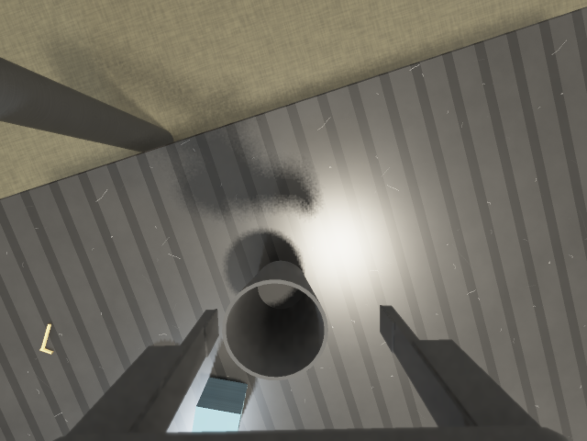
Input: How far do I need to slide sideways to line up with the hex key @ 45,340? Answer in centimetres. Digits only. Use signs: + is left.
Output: 28.8
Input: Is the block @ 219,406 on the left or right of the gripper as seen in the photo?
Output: left
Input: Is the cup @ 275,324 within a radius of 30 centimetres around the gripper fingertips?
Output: yep
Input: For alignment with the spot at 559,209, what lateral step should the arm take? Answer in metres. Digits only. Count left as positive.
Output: -0.288
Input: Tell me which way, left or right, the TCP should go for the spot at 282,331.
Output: left
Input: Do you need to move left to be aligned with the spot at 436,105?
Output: nope
